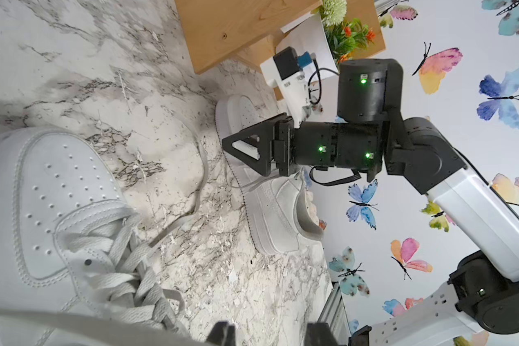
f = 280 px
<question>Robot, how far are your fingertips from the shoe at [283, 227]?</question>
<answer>36.7 cm.</answer>
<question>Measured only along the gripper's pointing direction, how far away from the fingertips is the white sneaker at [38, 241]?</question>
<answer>7.6 cm.</answer>
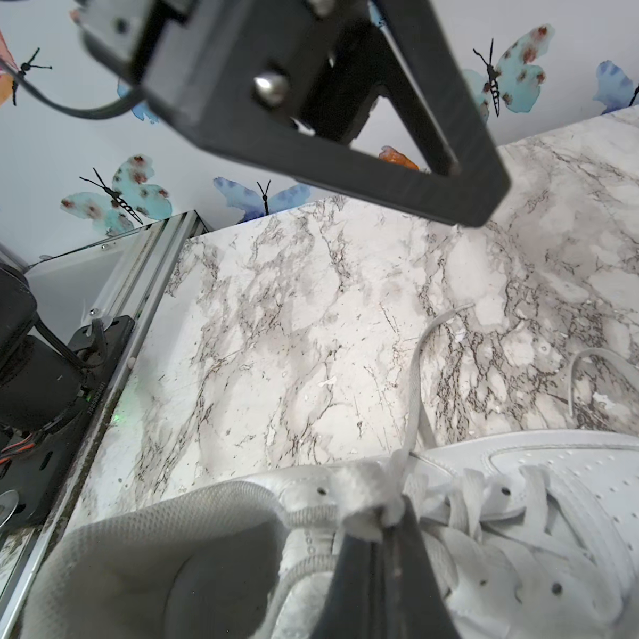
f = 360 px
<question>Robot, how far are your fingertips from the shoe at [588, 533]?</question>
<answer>9.7 cm.</answer>
